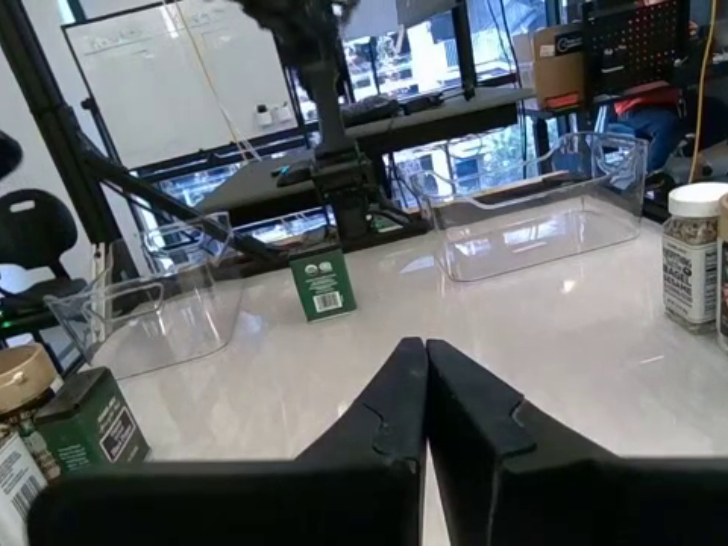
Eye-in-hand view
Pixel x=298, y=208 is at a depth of 1117 millimetres.
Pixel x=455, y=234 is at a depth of 534 millimetres.
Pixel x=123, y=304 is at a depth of 497 millimetres.
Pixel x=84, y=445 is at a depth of 322 millimetres.
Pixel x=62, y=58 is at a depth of 3590 millimetres.
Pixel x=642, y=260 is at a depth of 495 millimetres.
